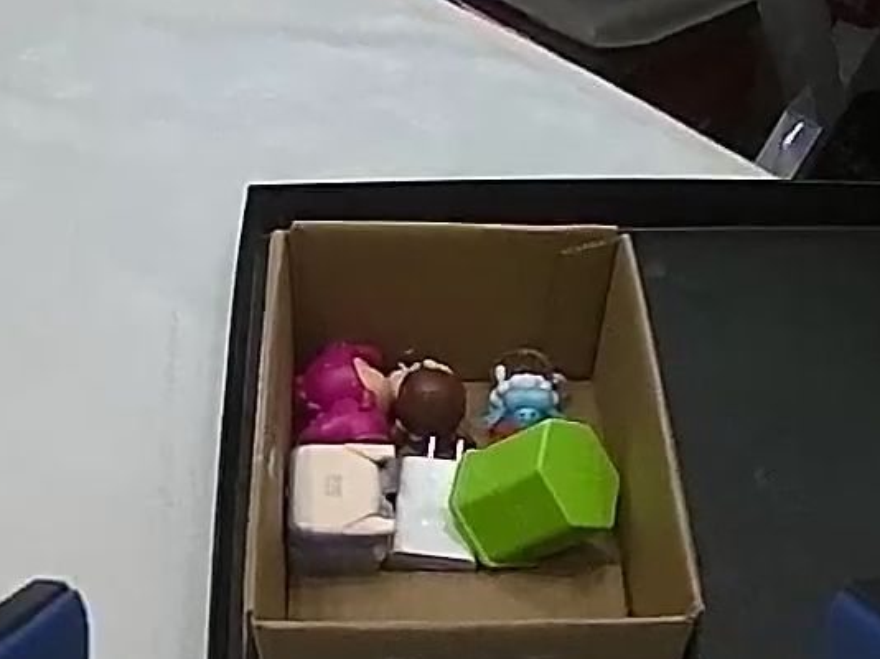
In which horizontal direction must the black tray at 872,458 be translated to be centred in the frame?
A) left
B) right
A) left
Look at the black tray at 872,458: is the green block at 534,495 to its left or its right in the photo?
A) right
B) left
B) left
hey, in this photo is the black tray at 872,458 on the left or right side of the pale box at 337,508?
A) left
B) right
B) right
